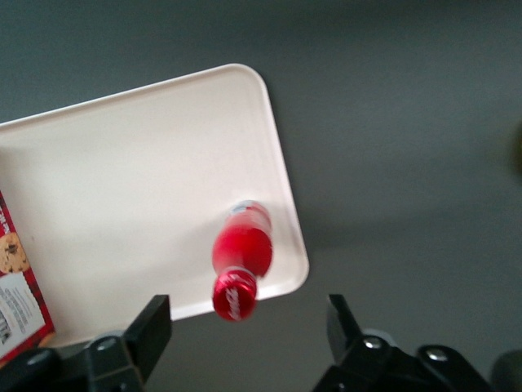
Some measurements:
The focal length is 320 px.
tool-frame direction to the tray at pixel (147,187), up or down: up
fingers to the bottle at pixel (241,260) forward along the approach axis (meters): 0.072
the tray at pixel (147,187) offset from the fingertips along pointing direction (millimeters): 208
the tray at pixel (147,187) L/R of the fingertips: left
